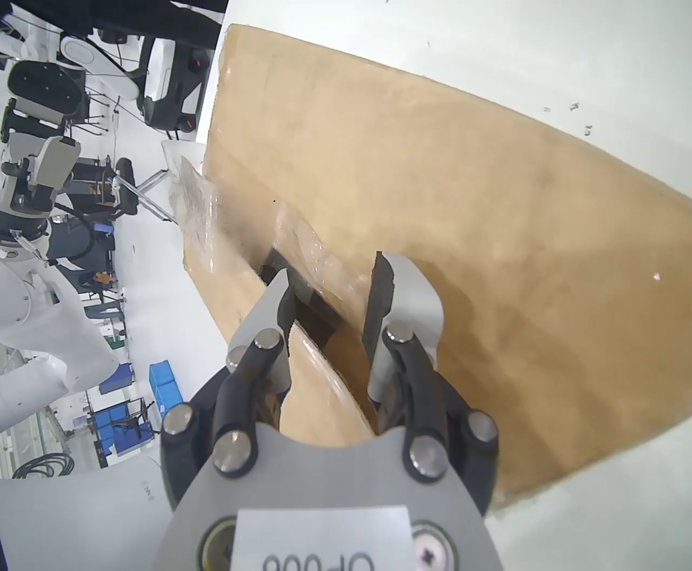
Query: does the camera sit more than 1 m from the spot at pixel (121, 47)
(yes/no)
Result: yes
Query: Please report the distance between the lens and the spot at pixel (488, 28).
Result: 0.195 m
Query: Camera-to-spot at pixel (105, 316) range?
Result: 4.653 m
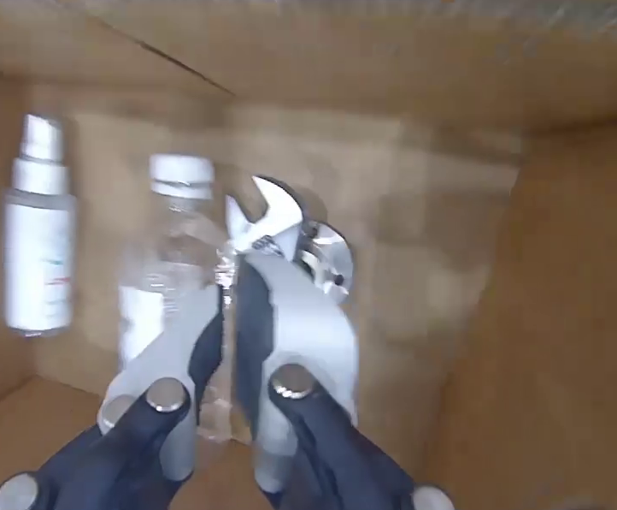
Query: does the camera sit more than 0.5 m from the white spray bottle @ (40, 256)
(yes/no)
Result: no
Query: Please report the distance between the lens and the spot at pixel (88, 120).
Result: 0.228 m
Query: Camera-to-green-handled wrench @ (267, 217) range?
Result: 0.218 m
